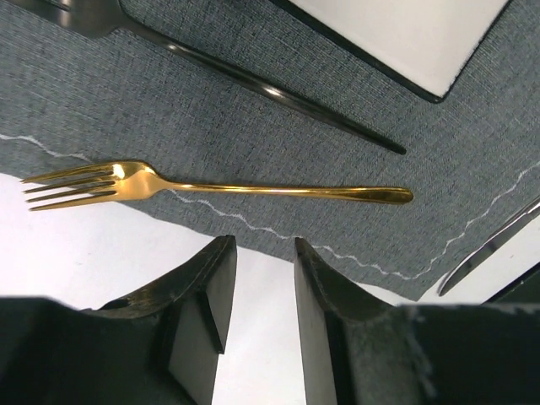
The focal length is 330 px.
### Measure the sideways offset of the dark fork seen at [94, 18] from the jaws. Use meters. Digits only. Positive means right.
-0.070

### left or right of the gripper, the gold fork seen at [121, 180]?
left

### find the forward offset of the gold fork seen at [121, 180] from the fingertips along the gripper's axis
Use meters. Digits only.
0.040

### Horizontal alignment with the silver knife requires moving which way, left or right?
right

